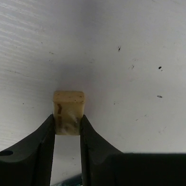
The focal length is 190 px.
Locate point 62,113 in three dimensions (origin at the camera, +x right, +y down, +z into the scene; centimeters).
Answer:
(-2.2, 1.5, 13.4)

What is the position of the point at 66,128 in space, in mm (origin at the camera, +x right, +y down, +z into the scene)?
(-20, 27, 141)

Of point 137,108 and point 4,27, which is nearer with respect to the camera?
point 4,27

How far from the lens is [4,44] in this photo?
0.366 ft

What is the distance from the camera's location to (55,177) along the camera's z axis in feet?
0.642

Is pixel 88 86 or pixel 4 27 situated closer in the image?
pixel 4 27

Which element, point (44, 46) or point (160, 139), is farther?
point (160, 139)

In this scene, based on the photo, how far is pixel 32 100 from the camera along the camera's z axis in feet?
0.449

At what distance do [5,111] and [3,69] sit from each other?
0.037m

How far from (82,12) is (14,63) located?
5.5cm

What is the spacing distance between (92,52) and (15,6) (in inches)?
2.04

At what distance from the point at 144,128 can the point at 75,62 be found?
0.086m

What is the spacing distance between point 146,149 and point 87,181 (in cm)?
11.2

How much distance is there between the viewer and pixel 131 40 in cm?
11.9

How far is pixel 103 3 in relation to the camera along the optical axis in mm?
105

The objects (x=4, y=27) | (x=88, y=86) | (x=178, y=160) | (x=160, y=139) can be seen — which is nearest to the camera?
(x=178, y=160)

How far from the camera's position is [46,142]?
100 millimetres

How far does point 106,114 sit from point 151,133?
4.7cm

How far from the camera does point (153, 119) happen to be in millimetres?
158

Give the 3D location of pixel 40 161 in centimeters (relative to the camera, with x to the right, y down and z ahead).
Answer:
(-2.4, 3.2, 8.3)

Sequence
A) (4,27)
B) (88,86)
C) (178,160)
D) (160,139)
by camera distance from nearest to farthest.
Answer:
(178,160)
(4,27)
(88,86)
(160,139)

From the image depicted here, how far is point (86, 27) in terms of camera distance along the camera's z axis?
111mm

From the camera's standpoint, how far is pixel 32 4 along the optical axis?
101mm
